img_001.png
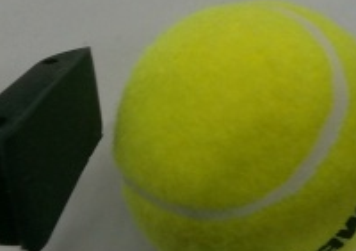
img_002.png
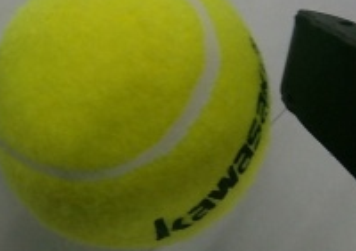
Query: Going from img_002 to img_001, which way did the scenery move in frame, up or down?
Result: down
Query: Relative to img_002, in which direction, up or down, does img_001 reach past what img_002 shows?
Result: up
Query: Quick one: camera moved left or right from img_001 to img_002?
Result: right
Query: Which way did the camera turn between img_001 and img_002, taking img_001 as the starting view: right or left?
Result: right
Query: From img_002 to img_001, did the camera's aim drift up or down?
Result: up
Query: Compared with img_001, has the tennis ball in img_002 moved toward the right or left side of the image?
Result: left
